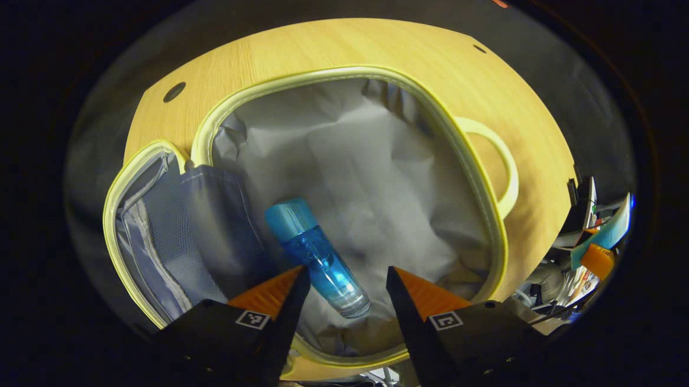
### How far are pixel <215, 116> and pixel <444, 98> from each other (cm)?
It's about 33 cm.

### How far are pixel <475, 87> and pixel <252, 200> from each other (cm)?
It's about 48 cm.

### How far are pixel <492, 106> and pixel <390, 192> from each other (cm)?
It's about 35 cm.

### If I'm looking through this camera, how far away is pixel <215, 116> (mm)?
It's 141 mm away.

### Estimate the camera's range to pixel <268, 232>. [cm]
Estimated at 18 cm.

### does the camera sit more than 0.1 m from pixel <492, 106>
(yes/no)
Yes

